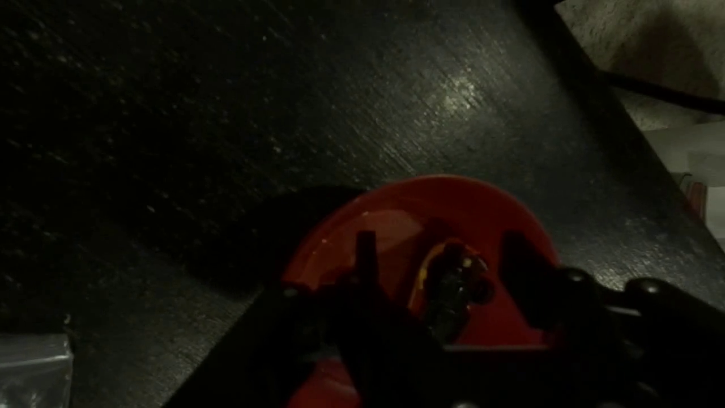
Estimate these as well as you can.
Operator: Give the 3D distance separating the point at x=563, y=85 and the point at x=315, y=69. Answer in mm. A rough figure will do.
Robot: ~128 millimetres
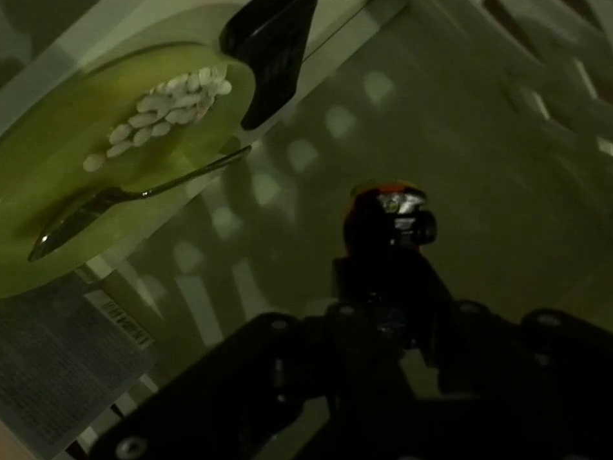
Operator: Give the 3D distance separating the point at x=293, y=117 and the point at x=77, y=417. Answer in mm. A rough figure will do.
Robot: ~278 millimetres
